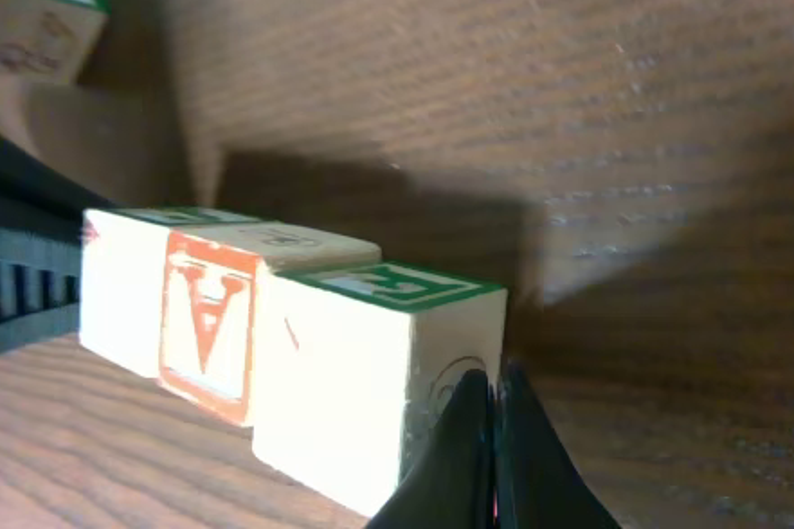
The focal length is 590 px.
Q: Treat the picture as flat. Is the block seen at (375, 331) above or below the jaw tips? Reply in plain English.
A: In the picture, the block seen at (375, 331) is above the jaw tips.
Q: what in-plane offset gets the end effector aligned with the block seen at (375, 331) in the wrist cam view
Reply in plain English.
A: Needs 1.4 cm left and 2.1 cm up to point at the block seen at (375, 331).
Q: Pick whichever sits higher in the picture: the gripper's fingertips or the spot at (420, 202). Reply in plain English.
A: In the picture, the spot at (420, 202) appears higher than the gripper's fingertips.
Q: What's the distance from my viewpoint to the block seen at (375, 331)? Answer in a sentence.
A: The block seen at (375, 331) sits about 8.1 cm away.
